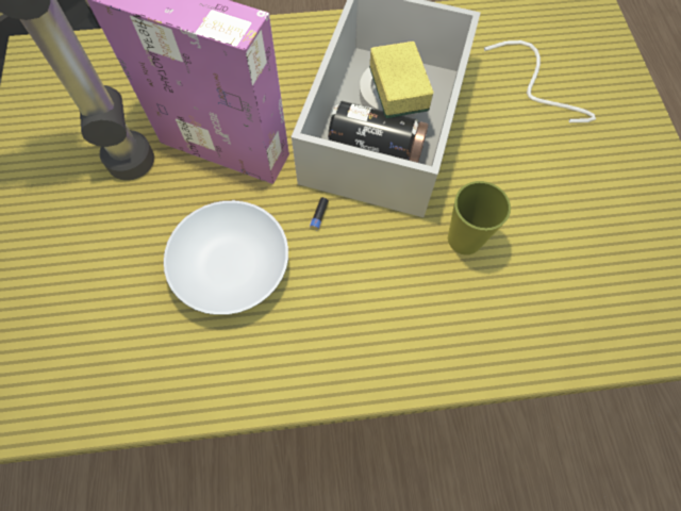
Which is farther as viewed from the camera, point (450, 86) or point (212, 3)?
point (450, 86)

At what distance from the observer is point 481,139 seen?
84.5 centimetres

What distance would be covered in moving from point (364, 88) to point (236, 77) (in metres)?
0.30

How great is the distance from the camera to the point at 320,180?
2.553ft

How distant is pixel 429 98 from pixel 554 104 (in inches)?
10.16

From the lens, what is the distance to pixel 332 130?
2.561ft

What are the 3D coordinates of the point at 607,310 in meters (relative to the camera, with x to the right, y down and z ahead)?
(0.372, 0.077, 0.731)

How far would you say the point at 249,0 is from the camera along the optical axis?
1.84 m

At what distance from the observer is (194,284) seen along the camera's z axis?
2.395ft

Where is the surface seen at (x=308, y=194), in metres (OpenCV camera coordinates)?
(-0.050, -0.094, 0.802)

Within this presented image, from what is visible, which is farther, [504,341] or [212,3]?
[504,341]

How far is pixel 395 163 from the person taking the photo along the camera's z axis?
2.243 ft

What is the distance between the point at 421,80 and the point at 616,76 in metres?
0.39

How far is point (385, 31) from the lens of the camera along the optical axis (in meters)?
0.87

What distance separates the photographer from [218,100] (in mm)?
664

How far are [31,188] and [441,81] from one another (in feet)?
2.23

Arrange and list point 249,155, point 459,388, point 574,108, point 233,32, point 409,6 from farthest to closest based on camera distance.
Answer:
1. point 574,108
2. point 409,6
3. point 249,155
4. point 459,388
5. point 233,32
